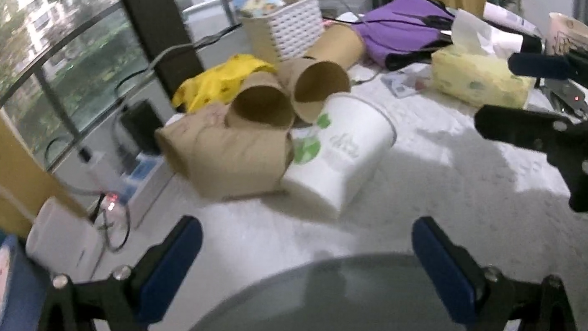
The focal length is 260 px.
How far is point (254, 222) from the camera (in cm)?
21.8
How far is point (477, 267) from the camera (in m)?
0.067
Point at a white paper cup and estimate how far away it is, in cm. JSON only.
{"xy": [343, 149], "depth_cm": 17.8}
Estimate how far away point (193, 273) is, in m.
0.190
